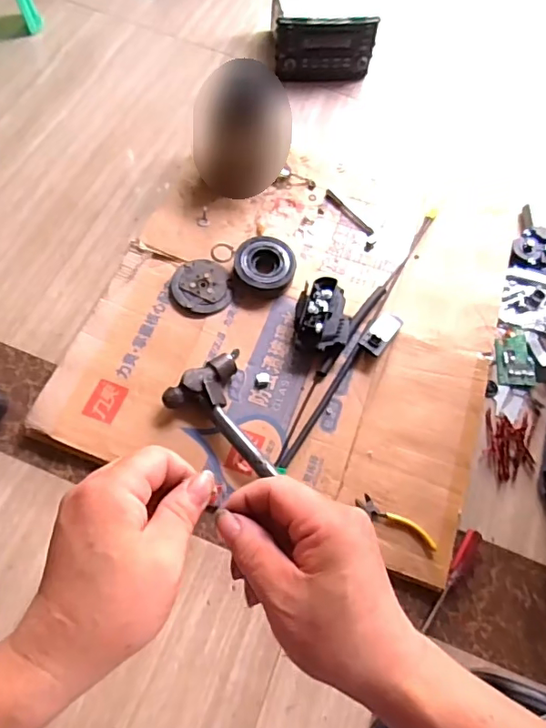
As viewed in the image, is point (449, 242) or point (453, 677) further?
point (449, 242)

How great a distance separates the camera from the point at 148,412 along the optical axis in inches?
31.04

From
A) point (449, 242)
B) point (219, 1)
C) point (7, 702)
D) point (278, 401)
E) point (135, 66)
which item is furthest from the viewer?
point (219, 1)

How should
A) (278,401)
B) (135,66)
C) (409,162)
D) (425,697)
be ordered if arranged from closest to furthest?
(425,697) < (278,401) < (409,162) < (135,66)

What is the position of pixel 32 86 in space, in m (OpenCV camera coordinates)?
(-0.520, -0.599, 1.135)

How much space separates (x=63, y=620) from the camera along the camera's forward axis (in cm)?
23.2

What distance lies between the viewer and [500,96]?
1241mm

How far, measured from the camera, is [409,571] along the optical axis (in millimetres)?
725

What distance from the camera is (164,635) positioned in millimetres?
678

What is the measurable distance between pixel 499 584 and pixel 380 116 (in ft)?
3.08

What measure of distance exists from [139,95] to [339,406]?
837 mm

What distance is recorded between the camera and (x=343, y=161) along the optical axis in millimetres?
1059

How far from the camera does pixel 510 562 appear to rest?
29.69 inches

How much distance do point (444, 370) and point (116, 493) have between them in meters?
0.68

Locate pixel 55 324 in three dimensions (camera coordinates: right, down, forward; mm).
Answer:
(-357, -65, 864)

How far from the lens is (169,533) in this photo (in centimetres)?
26.8

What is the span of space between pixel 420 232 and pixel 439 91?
437 millimetres

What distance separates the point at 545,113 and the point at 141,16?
98.0 cm

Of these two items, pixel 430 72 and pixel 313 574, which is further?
pixel 430 72

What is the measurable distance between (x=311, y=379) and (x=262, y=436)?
0.12 metres

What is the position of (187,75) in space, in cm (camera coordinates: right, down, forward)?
(-19.3, -64.6, 117.9)

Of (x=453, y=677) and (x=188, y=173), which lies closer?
(x=453, y=677)

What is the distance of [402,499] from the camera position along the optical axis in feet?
2.46
